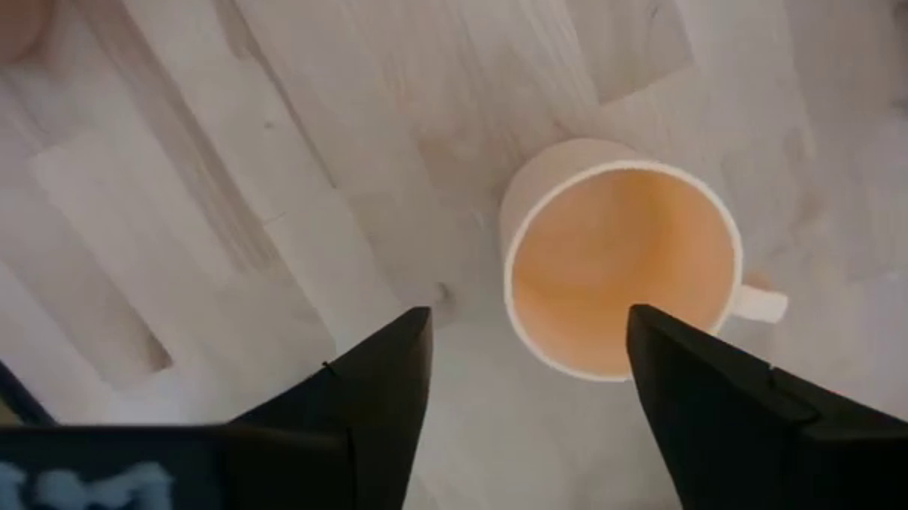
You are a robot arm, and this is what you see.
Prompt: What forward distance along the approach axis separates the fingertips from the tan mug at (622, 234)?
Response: 149 millimeters ahead.

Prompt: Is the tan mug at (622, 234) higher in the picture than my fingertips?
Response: Yes.

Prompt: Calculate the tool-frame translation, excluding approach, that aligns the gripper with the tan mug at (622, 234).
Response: It's 64 millimeters right and 32 millimeters down in the gripper's frame.

